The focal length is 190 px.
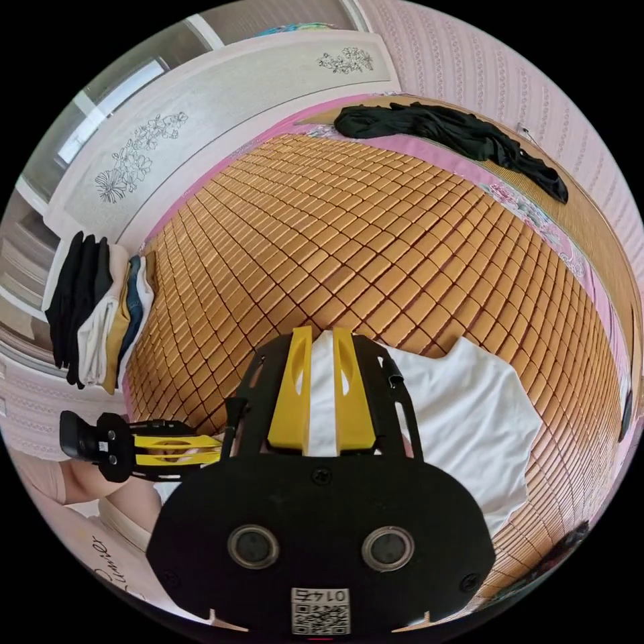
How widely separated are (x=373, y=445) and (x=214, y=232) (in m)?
0.42

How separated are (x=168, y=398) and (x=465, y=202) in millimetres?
562

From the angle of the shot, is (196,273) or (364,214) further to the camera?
(196,273)

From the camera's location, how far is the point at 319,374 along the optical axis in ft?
0.60

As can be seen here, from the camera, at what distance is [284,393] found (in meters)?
0.07

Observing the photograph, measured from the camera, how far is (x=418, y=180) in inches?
9.26

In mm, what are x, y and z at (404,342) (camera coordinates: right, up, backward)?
(80, -14, -175)

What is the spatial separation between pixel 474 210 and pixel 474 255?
0.324 feet

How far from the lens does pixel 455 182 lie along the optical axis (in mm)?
219

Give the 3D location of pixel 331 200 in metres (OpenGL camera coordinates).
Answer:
(0.013, 0.201, -0.257)

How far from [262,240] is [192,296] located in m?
0.15

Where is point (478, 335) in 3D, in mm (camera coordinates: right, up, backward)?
(164, -8, -158)

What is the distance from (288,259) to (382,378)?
209mm

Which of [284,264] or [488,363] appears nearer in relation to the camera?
[488,363]

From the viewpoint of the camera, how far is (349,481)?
0.137 ft

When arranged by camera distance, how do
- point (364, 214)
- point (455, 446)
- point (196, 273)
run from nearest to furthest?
point (455, 446), point (364, 214), point (196, 273)

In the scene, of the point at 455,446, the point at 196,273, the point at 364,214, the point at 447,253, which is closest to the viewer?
the point at 455,446

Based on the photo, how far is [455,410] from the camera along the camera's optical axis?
0.14 metres

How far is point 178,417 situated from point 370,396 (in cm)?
29.3

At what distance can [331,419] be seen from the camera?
0.17m

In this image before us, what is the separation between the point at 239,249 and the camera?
0.900 ft

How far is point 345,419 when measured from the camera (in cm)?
6.5
